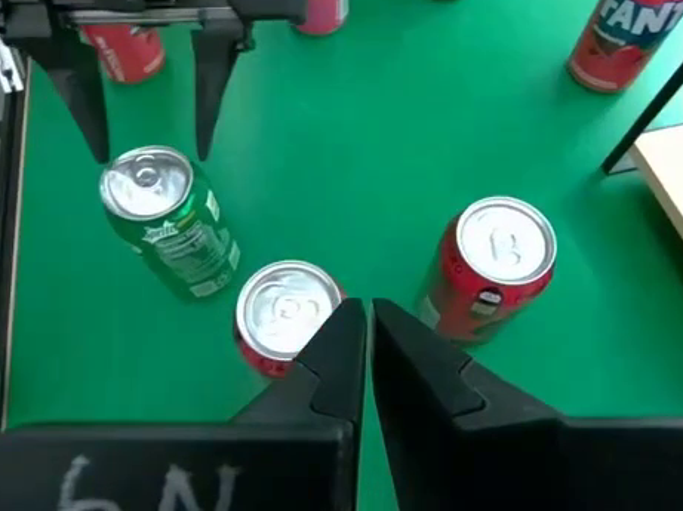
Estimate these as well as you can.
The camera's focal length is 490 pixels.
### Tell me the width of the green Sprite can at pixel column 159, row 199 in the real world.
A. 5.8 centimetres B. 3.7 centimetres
A. 5.8 centimetres

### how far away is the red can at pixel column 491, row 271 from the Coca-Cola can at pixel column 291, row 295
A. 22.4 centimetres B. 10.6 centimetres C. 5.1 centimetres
B. 10.6 centimetres

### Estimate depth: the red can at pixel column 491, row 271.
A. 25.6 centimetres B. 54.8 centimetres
A. 25.6 centimetres

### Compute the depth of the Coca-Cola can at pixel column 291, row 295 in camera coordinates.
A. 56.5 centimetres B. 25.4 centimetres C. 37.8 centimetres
B. 25.4 centimetres

